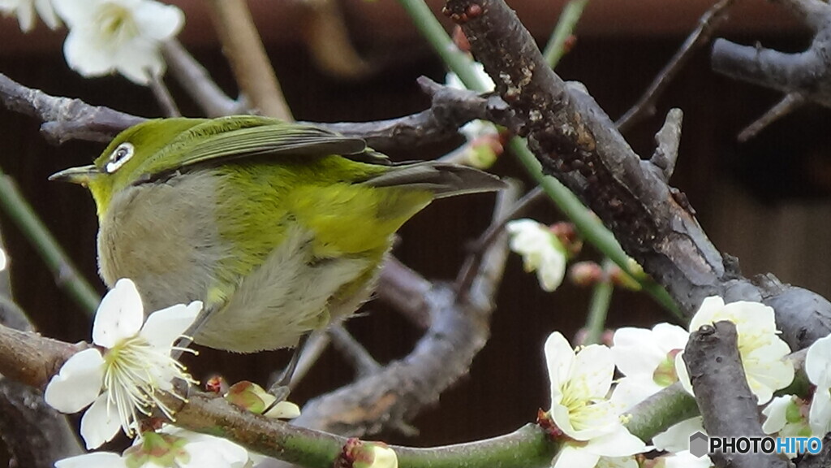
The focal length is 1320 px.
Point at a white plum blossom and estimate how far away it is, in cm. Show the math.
Location: (168, 452)
Opposite edges: (55, 464), (244, 448)
Size in pixels = √((244 − 55)² + (464 − 448)²) = 190 px
Physical size ≈ 3.4 cm
Distance = focal length × physical size ÷ size in pixels = 1320 × 3.4 ÷ 190 = 23.6 cm
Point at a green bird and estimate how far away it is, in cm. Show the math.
Location: (256, 219)
Opposite edges: (53, 179), (502, 186)
Size in pixels = √((502 − 53)² + (186 − 179)²) = 449 px
Physical size ≈ 11.3 cm
Distance = focal length × physical size ÷ size in pixels = 1320 × 11.3 ÷ 449 = 33.2 cm
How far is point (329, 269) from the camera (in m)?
0.329
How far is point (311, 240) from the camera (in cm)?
32.6
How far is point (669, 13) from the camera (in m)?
0.462
